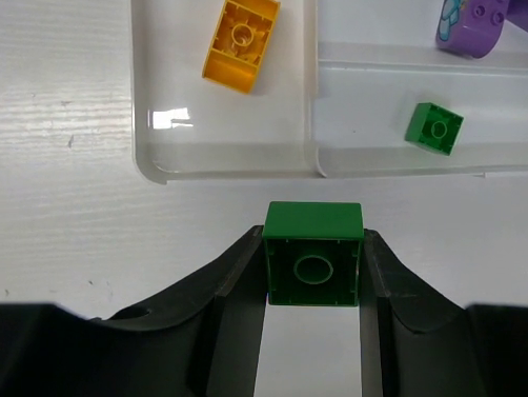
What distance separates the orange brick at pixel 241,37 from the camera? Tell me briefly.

It's about 25.3 cm away.

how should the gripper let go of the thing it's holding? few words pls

Lower it first, then open gently.

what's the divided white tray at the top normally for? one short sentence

It's for keeping small items sorted in separate compartments.

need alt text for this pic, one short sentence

A black gripper holds a green toy brick in front of a white tray with a few other toy bricks in it.

